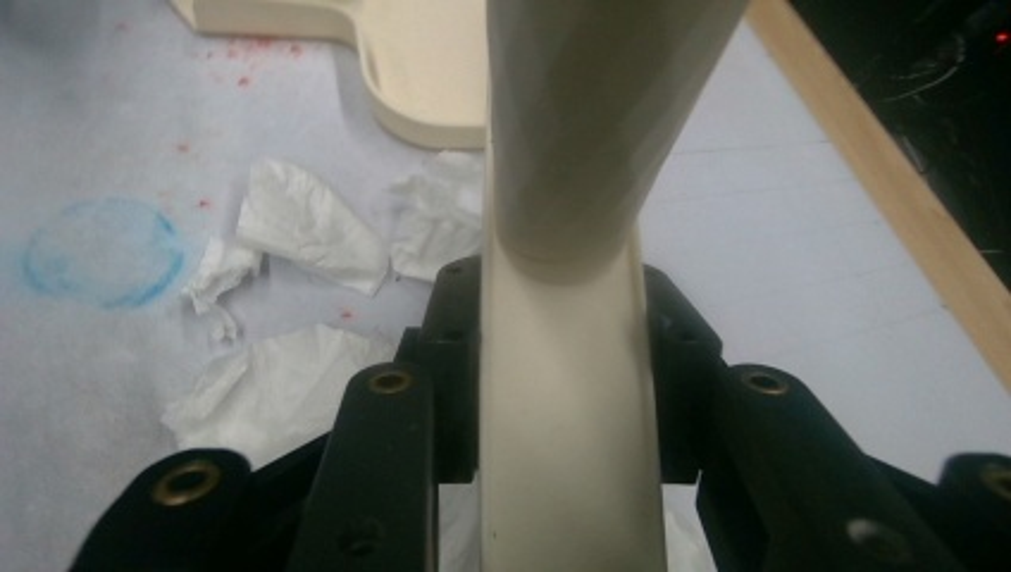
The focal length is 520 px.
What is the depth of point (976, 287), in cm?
32.7
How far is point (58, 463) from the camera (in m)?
0.15
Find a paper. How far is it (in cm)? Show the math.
Location: (299, 225)
Edges: (248, 196), (387, 253)
Span in the image = √((387 − 248)² + (253 − 196)²) = 150 px
Actual span ≈ 6.0 cm
Distance = focal length × actual span / span in the image = 520 × 6.0 / 150 = 20.8 cm
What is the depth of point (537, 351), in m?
0.09
